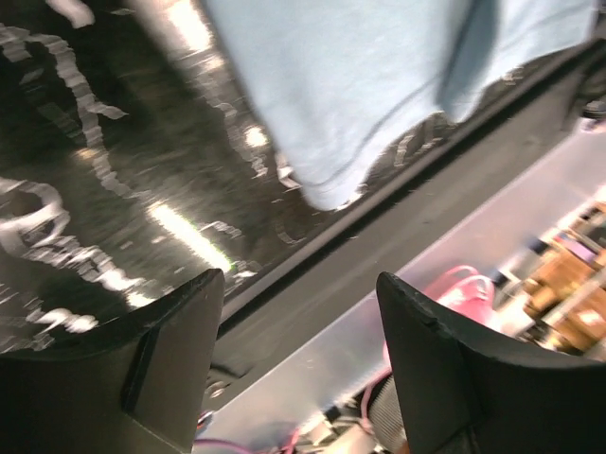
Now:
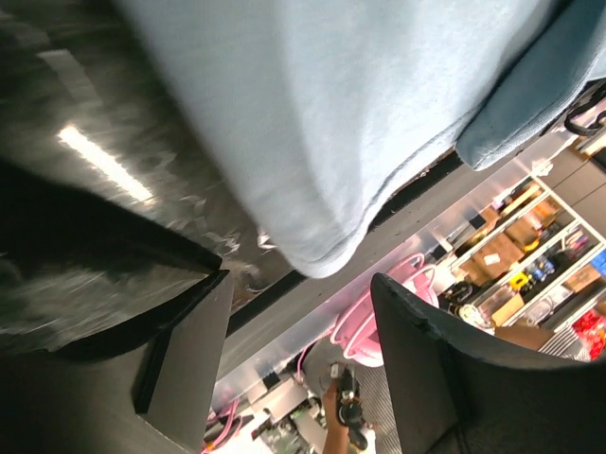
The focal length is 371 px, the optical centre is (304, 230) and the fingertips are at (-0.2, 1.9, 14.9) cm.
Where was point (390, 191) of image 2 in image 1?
[382, 140]
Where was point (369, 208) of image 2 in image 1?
[363, 148]
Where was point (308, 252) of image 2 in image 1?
[313, 173]
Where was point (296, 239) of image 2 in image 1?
[303, 161]
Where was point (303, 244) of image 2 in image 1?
[308, 163]
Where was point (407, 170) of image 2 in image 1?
[394, 122]
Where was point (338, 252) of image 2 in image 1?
[339, 179]
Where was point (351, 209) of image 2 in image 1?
[343, 137]
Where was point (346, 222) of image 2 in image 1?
[341, 150]
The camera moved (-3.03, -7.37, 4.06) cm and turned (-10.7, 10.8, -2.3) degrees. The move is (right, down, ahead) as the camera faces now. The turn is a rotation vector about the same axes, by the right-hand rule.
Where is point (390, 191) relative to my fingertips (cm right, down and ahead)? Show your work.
Match in image 1: (382, 140)
Lens distortion: small
With the camera's turn undone = (382, 140) rotated by (10.7, -10.8, 2.3) degrees = (319, 67)
Shift in y = 67 - 191 = -124 px
Pixels from centre = 67 - 230 = -163 px
Depth = (focal length * move down - pixels from centre * move ahead) / shift = (371 * (-7.37) - (-163) * 4.06) / (-124) = (-2734.27 - (-661.78)) / (-124) = -2072.49 / (-124) = 16.7 cm
Right of the camera = (x - centre x) * depth / focal length = (390 - 304) * 16.7 / 371 = 3.9 cm
Down from the camera = (y - centre y) * depth / focal length = (191 - 230) * 16.7 / 371 = -1.8 cm
Offset = (right, down, depth) - fingertips = (3.9, -1.8, 16.7) - (-0.2, 1.9, 14.9) = (4.1, -3.7, 1.8) cm
Between the fingers? no
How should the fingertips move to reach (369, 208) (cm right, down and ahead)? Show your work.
Match in image 1: (363, 148)
Lens distortion: small
With the camera's turn undone = (363, 148) rotated by (10.7, -10.8, 2.3) degrees = (299, 74)
Shift in y = 74 - 208 = -134 px
Pixels from centre = 74 - 230 = -156 px
Depth = (focal length * move down - pixels from centre * move ahead) / shift = (371 * (-7.37) - (-156) * 4.06) / (-134) = (-2734.27 - (-633.36)) / (-134) = -2100.91 / (-134) = 15.7 cm
Right of the camera = (x - centre x) * depth / focal length = (369 - 304) * 15.7 / 371 = 2.8 cm
Down from the camera = (y - centre y) * depth / focal length = (208 - 230) * 15.7 / 371 = -0.9 cm
Offset = (right, down, depth) - fingertips = (2.8, -0.9, 15.7) - (-0.2, 1.9, 14.9) = (3.0, -2.8, 0.8) cm
Between the fingers? no
